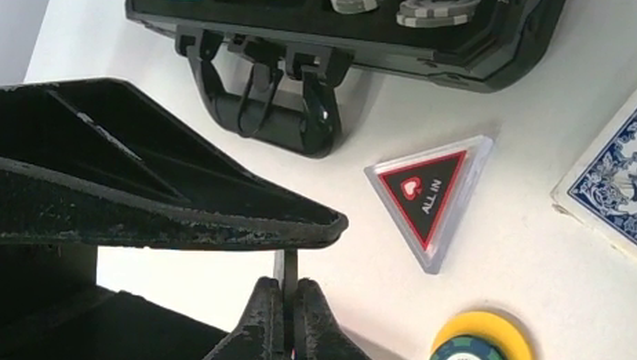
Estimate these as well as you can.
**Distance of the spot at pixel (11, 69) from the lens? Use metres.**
0.794 m.

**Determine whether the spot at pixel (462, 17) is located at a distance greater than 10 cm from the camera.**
Yes.

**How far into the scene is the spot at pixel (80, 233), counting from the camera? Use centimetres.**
11.7 cm.

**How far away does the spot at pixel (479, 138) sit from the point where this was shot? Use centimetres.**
29.1 cm.

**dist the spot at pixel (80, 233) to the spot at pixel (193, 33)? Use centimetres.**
30.6 cm.

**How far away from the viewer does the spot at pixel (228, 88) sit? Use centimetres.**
44.8 cm.

